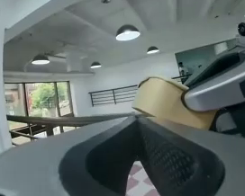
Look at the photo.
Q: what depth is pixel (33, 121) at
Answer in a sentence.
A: In this image, the depth of pixel (33, 121) is roughly 4.6 ft.
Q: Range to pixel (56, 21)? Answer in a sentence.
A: Judging by eye, pixel (56, 21) is 10.9 ft from the camera.
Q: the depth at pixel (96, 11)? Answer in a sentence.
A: Along the camera's viewing axis, pixel (96, 11) is 11.0 ft out.
